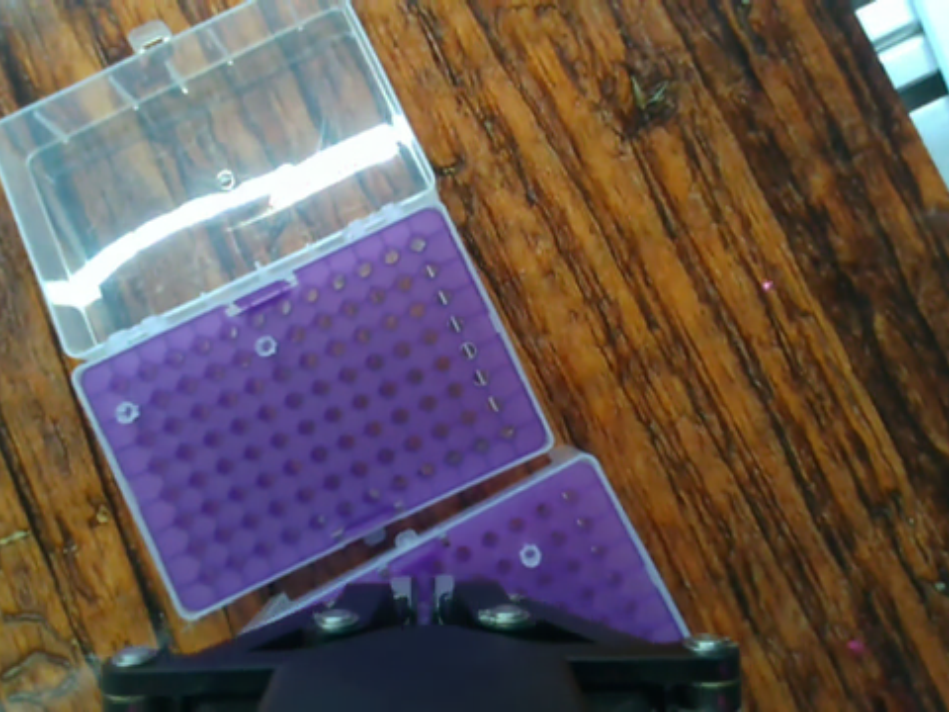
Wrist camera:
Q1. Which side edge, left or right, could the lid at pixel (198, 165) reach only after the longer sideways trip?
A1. Right

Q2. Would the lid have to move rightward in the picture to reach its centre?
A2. Yes

